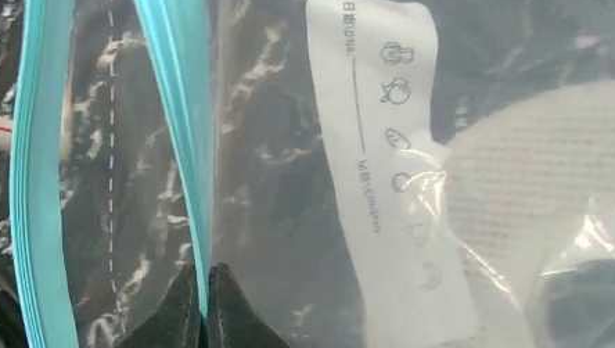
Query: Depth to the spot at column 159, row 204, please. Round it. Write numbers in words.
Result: forty-three centimetres
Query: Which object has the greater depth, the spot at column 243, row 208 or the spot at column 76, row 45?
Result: the spot at column 76, row 45
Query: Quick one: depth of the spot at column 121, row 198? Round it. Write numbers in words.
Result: forty-five centimetres
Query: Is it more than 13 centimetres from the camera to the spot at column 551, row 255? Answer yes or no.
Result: yes
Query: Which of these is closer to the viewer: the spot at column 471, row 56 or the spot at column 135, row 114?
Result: the spot at column 471, row 56
